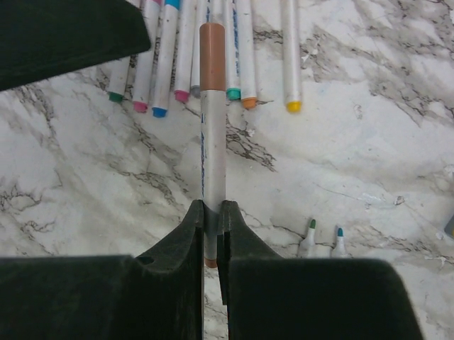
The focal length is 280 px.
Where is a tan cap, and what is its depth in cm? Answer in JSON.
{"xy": [211, 32], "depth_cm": 12.6}
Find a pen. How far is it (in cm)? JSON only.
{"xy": [159, 108], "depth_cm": 23.2}
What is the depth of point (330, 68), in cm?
22.7
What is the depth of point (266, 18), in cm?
23.2
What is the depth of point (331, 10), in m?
0.23
